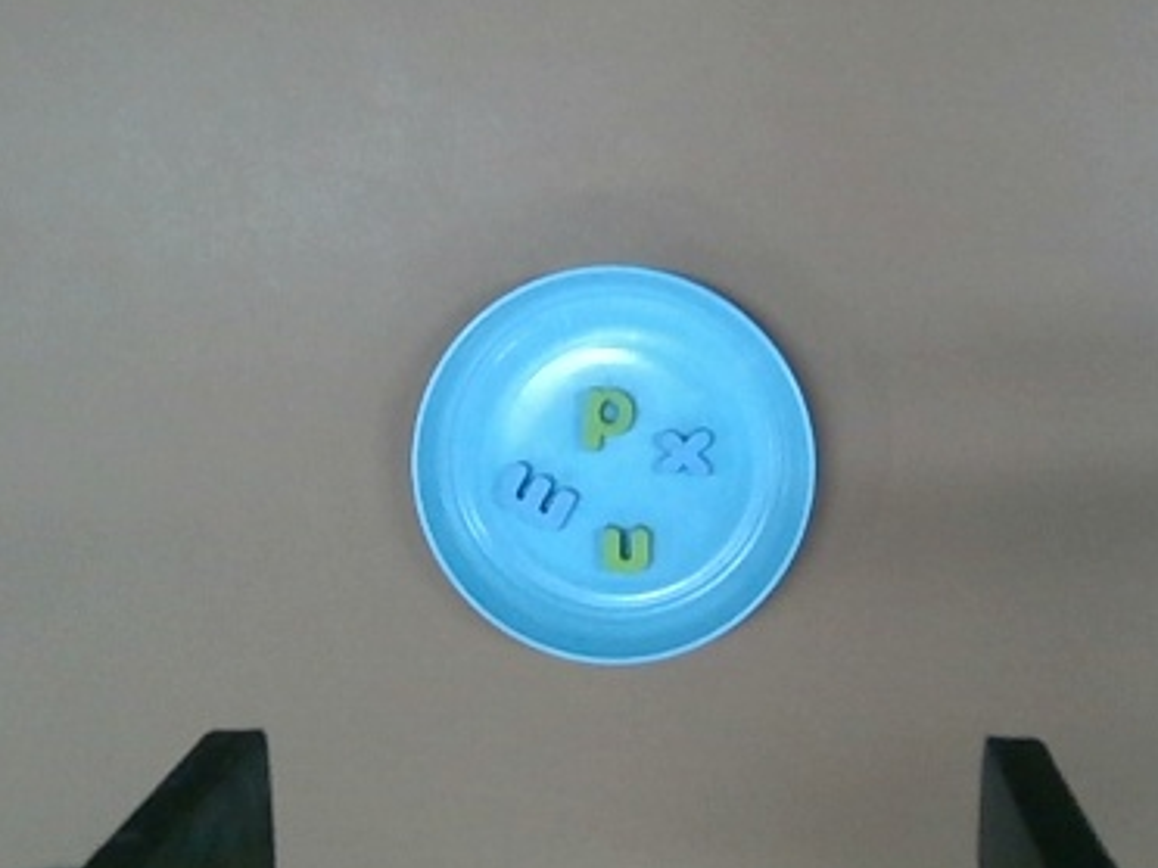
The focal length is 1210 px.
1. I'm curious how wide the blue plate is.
That'd be about 19.8 cm.
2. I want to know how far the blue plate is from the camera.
It's 61.4 cm away.
